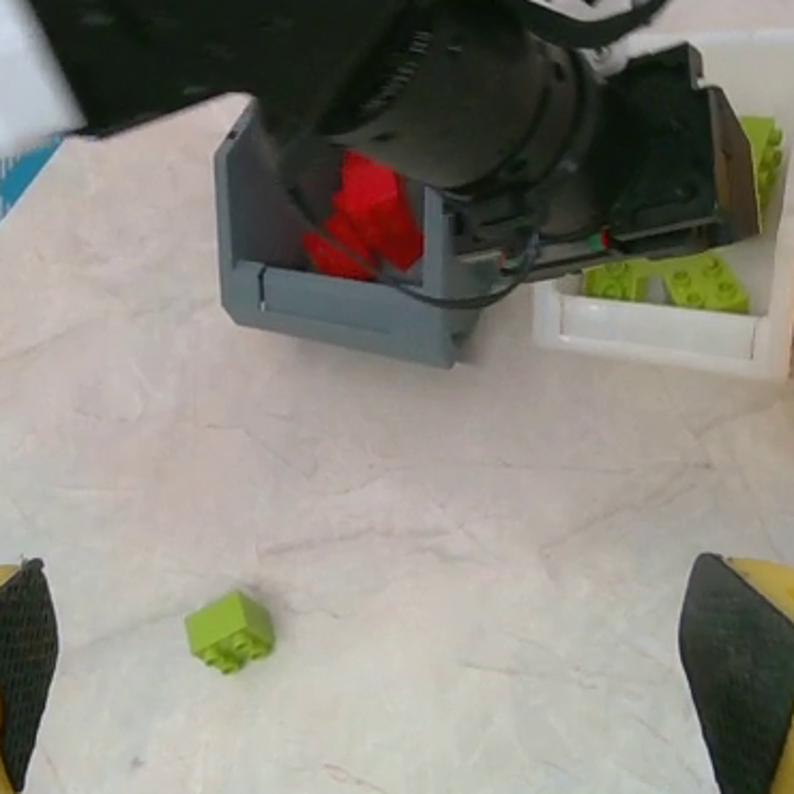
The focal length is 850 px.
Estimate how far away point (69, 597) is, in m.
0.487
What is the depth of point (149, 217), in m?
0.682
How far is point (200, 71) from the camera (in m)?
0.174
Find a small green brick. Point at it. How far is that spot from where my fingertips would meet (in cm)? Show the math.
Where the fingertips would meet: at (366, 606), depth ≈ 9.3 cm
Small green brick: at (230, 629), depth ≈ 40.1 cm
Ahead = object depth − fingertip depth = 40.1 − 9.3 = 30.8 cm
Right of the fingertips ≈ -6.0 cm
Down from the fingertips ≈ 12.8 cm
Straight-line distance = √(ahead² + right² + down²) = √(30.8² + (-6.0)² + 12.8²) = 33.9 cm
